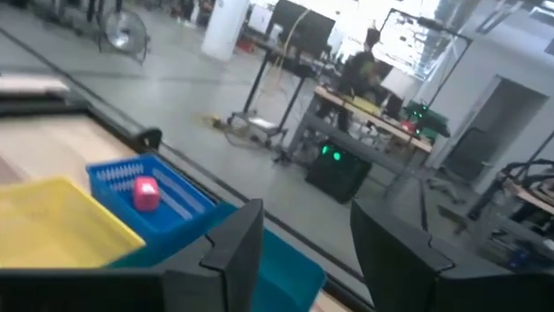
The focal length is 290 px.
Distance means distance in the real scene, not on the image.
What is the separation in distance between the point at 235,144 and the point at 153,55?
2385 mm

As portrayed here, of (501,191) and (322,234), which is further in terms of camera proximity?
(501,191)

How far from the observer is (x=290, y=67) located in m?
3.189

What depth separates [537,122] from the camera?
332.5cm

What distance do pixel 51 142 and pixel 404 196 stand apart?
391.0 cm

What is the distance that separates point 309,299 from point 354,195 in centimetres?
273.3

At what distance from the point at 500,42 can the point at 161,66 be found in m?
4.222

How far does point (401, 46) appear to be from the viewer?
10.184 feet

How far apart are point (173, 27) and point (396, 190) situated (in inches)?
164.86

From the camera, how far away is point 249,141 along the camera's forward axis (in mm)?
3291

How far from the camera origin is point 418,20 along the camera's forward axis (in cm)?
300.8

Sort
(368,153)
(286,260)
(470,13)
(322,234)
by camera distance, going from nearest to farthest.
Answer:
(286,260)
(322,234)
(368,153)
(470,13)

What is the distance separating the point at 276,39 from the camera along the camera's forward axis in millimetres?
3166

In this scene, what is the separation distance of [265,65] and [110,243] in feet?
10.943

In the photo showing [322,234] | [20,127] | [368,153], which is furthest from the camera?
[368,153]

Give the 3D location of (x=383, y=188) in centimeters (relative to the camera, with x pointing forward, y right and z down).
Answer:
(338.8, 124.0, 37.8)

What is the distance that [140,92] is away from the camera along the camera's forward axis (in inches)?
125.00

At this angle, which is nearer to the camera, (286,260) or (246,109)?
(286,260)

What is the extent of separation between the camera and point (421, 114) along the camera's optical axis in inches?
118.49

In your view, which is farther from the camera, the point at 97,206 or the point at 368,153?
the point at 368,153

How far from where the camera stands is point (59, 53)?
316.1 centimetres

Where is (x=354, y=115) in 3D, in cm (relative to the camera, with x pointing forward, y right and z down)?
(305.7, 81.1, -42.4)

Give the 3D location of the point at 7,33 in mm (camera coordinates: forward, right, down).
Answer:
(3052, -2768, -1264)
